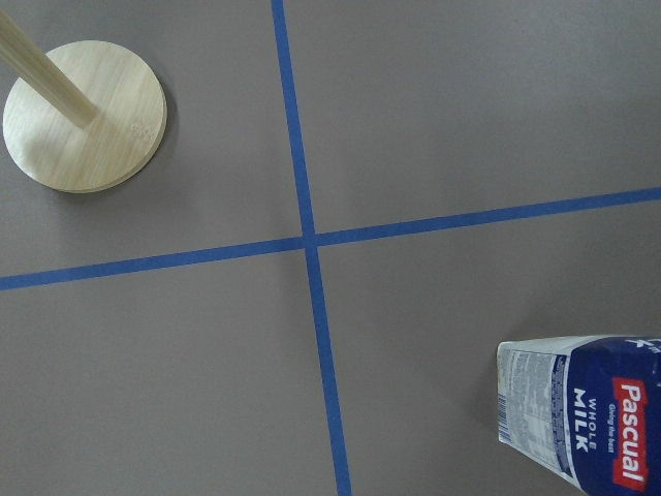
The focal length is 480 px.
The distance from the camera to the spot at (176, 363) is 36 centimeters.
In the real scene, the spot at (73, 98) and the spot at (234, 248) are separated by 16 centimeters, point to point.
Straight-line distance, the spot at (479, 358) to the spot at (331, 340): 11 centimeters.
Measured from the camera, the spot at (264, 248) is 37 centimeters away.
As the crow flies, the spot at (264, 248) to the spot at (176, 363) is 11 centimeters.
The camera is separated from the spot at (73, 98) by 35 centimeters.
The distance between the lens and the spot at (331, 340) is 36 centimeters.
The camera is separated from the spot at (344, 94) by 40 centimeters.
